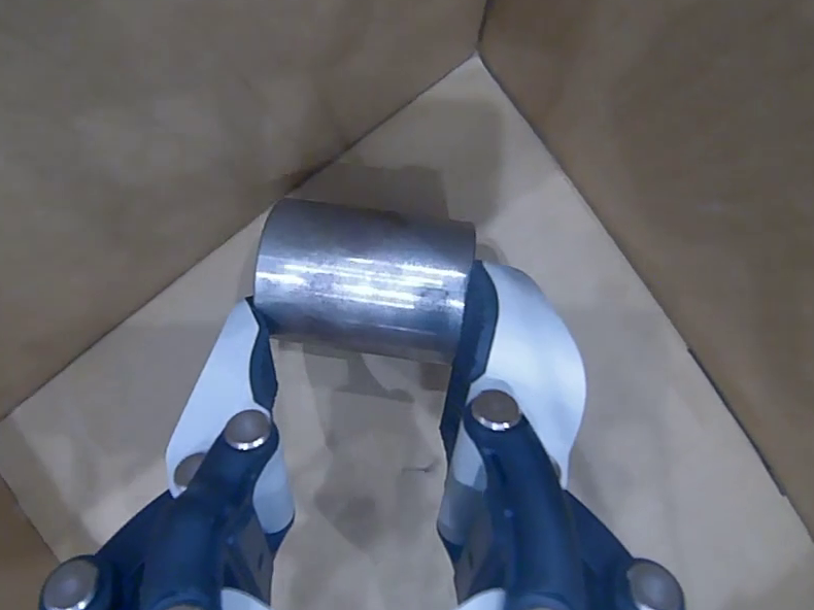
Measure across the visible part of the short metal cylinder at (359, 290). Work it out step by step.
Physical size ≈ 3.7 cm
Opposite edges: (351, 350), (372, 210)
Apparent size = √((372 - 351)² + (350 - 210)²) = 142 px
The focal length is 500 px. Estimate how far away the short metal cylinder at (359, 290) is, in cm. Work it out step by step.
Depth = focal length × physical size / apparent size = 500 × 3.7 / 142 = 13.0 cm
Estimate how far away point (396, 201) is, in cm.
15.9
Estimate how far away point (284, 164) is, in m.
0.14
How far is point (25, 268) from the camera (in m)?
0.10
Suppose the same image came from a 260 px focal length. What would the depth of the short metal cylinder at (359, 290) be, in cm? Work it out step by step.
Depth = focal length × physical size / apparent size = 260 × 3.7 / 142 = 6.8 cm
